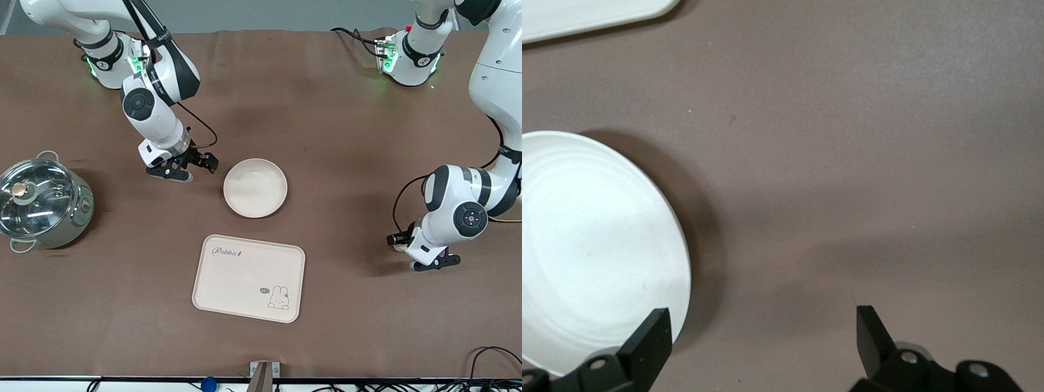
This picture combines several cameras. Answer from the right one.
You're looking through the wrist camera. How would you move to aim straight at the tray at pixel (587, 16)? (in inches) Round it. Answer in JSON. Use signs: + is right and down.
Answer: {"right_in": -5, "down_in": -7}
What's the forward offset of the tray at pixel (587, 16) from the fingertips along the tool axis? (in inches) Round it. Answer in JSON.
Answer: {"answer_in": 3}
